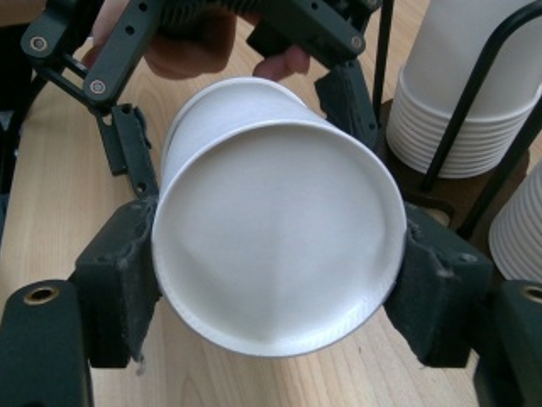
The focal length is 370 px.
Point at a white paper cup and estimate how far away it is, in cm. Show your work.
Position in the image: (278, 226)
Endpoints: (193, 328), (337, 130)
Apparent size = √((337 - 193)² + (328 - 130)²) = 245 px
Actual size ≈ 5.2 cm
Distance from the camera = focal length × actual size / apparent size = 370 × 5.2 / 245 = 7.9 cm
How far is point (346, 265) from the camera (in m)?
0.084
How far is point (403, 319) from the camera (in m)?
0.082
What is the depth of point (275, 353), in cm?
8.4
